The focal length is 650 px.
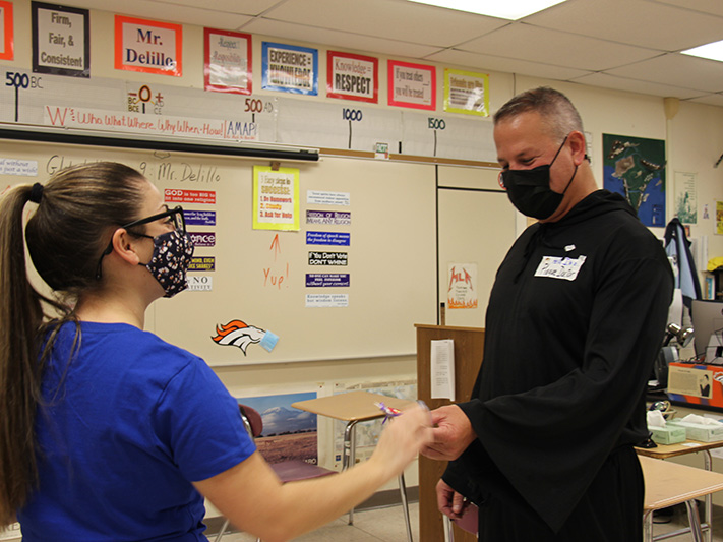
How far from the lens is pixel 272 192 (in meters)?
4.18

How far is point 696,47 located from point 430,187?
2.09 metres

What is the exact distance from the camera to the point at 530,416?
134 cm

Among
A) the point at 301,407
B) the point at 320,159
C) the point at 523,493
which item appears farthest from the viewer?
the point at 320,159

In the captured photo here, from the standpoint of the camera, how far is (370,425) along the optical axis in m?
4.51

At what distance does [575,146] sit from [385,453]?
36.6 inches

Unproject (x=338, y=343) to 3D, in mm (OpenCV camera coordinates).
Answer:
(-156, 482, 4361)

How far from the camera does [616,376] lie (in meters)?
1.32

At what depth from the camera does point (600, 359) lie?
1346mm

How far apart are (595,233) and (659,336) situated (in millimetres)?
278

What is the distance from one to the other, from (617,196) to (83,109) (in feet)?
10.3

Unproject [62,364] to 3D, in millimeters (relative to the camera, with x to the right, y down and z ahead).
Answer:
(-460, 144, 1008)

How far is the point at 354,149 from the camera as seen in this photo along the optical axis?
4.45m

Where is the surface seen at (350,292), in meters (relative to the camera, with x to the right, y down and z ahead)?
(-0.07, 0.14, 4.40)

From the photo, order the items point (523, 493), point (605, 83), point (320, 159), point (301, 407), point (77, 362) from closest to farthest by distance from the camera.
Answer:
point (77, 362) → point (523, 493) → point (301, 407) → point (320, 159) → point (605, 83)

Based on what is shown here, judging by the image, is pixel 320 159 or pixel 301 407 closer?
pixel 301 407

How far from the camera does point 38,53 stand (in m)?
3.64

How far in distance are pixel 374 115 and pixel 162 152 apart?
1.48 metres

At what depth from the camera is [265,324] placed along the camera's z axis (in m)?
4.14

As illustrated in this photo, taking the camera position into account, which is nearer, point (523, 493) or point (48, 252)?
point (48, 252)

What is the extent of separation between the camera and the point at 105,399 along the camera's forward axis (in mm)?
970

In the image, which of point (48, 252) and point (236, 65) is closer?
point (48, 252)

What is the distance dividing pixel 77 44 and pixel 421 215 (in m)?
2.42
